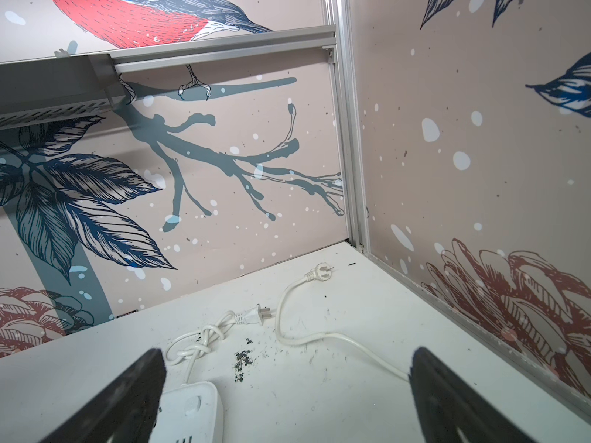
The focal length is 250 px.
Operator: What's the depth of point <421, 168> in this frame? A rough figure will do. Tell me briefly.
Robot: Roughly 394 mm from the viewpoint.
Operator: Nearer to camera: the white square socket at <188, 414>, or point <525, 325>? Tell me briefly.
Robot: The white square socket at <188, 414>, I think.
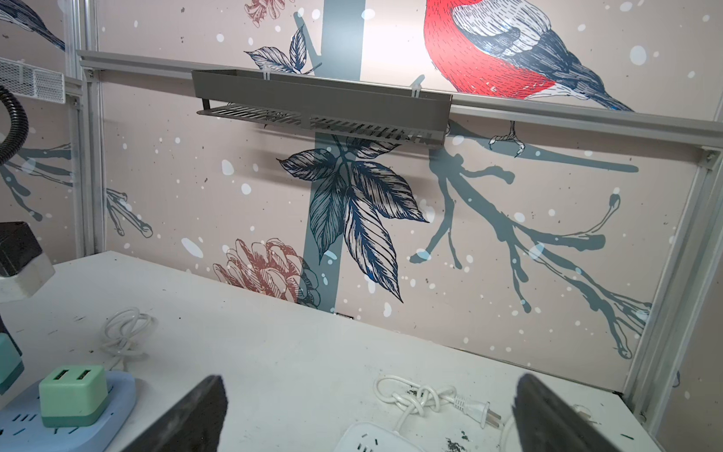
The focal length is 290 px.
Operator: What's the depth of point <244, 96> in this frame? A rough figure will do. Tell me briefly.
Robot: Roughly 442 mm from the viewpoint.
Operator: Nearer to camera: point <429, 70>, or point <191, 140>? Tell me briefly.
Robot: Point <429, 70>, I think.
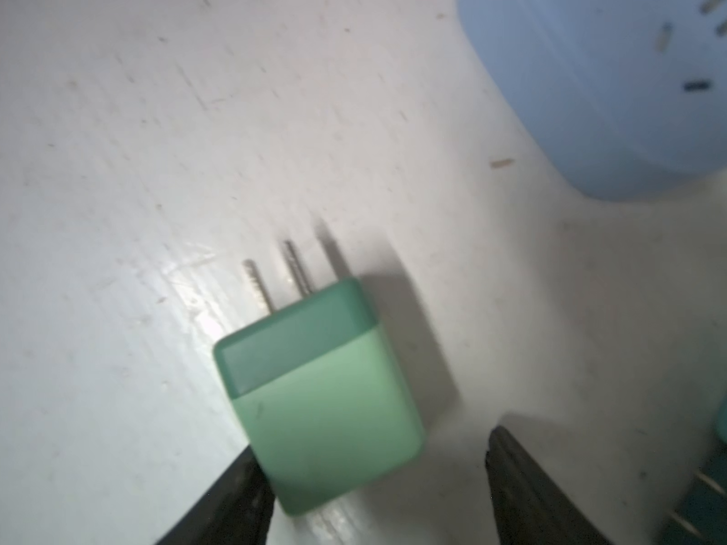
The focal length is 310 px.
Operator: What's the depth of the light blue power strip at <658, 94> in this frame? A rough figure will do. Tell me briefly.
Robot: Roughly 69 mm from the viewpoint.
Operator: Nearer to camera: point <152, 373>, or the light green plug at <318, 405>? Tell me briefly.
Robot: The light green plug at <318, 405>, I think.
